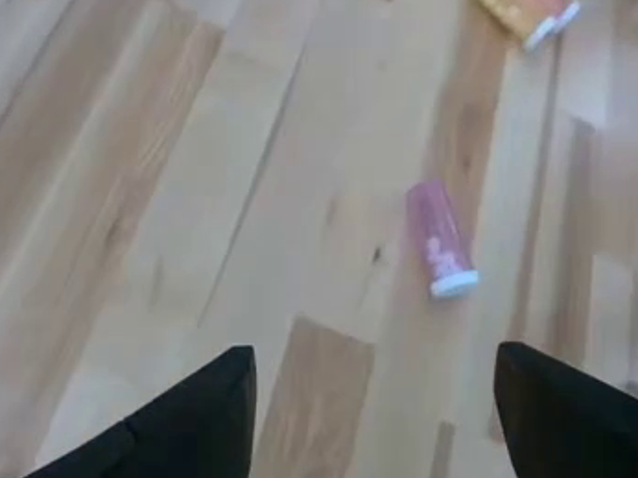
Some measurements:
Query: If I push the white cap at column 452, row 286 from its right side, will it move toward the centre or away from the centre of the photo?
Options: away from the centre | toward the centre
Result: toward the centre
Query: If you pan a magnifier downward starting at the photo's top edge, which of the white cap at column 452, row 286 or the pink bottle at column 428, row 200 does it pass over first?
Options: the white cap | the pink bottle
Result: the pink bottle
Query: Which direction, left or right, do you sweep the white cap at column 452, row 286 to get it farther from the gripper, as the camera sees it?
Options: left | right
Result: right
